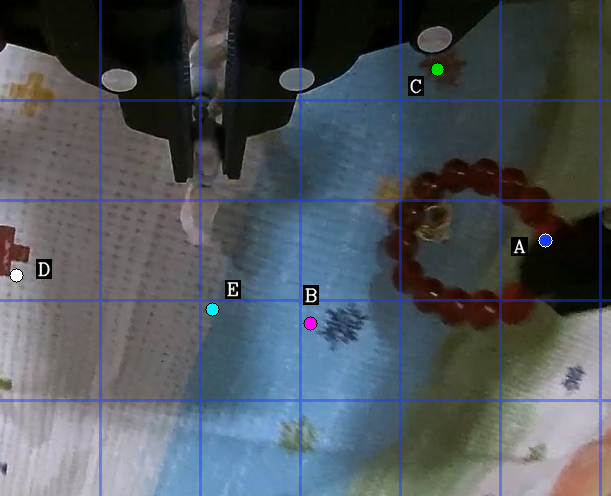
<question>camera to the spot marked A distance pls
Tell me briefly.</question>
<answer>11 cm, roughly.</answer>
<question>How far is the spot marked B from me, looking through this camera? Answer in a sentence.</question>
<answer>It's about 18 cm away.</answer>
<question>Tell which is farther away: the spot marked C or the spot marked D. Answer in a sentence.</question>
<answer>I think the spot marked C.</answer>
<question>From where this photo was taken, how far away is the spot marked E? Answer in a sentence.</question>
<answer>It's roughly 17 cm from the lens.</answer>
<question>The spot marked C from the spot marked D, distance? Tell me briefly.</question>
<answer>Just about 18 cm.</answer>
